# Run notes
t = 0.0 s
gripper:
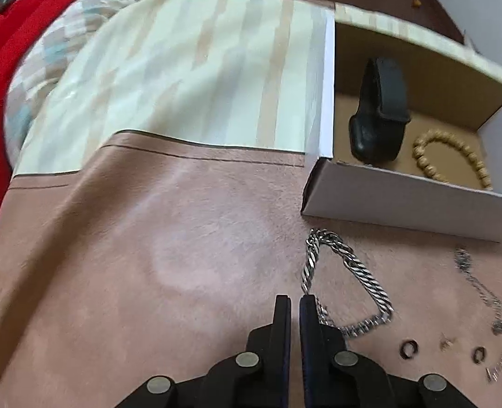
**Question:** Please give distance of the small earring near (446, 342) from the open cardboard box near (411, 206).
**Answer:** 105 millimetres

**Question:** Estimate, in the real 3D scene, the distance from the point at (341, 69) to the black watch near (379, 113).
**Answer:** 63 millimetres

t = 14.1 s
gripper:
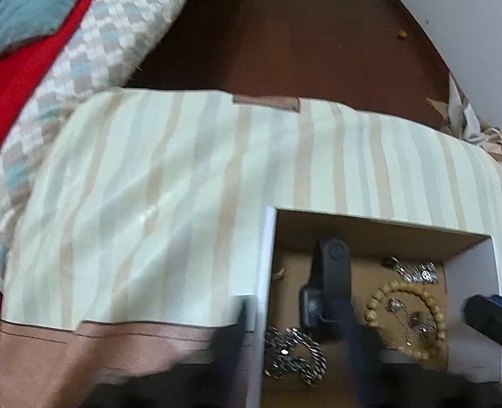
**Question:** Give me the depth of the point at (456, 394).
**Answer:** 51 millimetres

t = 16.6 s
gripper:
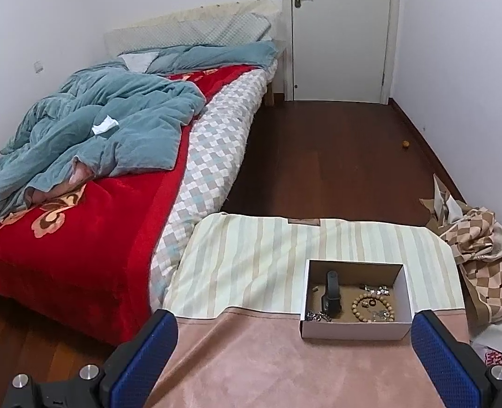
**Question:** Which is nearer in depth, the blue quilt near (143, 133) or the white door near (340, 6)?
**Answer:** the blue quilt

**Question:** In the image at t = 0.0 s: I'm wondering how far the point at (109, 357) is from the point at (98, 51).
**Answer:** 294 millimetres

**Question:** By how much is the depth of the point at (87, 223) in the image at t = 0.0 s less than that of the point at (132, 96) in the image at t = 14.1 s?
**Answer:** 137 millimetres

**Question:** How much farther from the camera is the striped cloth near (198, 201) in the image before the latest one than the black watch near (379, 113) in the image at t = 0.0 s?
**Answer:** 65 millimetres

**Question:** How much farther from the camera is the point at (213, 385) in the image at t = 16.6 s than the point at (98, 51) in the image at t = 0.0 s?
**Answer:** 137 millimetres

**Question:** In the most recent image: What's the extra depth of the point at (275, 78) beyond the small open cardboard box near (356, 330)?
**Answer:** 1903 millimetres

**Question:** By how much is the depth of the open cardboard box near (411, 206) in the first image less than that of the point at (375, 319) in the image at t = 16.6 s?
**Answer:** 288 millimetres

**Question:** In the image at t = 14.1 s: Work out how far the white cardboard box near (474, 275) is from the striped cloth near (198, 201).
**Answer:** 237 millimetres

